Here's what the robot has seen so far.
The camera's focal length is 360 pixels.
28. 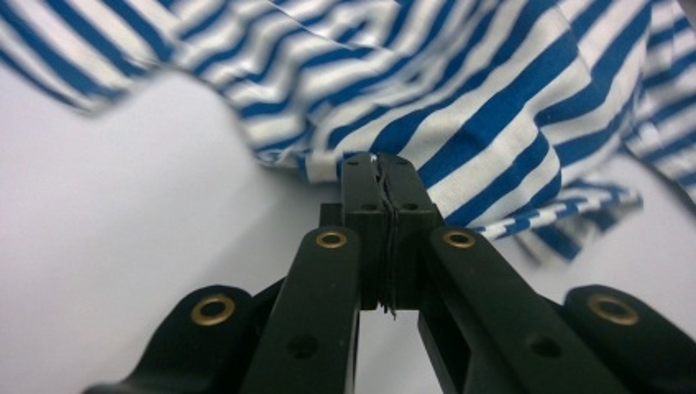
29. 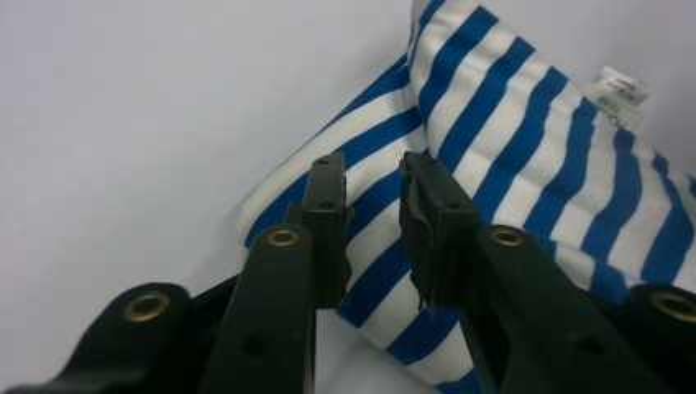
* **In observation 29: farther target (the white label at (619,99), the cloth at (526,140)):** The white label.
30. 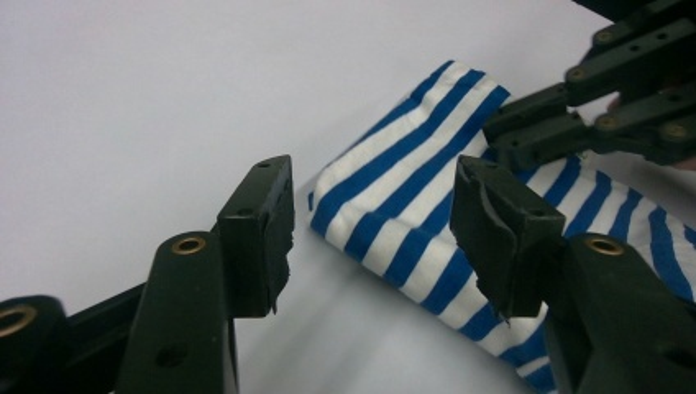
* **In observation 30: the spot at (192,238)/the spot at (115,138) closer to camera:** The spot at (192,238).
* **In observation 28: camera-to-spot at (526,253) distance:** 15.6 centimeters.
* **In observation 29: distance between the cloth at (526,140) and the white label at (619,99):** 7.2 centimeters.
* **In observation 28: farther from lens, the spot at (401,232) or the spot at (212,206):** The spot at (212,206).
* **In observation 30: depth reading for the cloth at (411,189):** 17.9 centimeters.
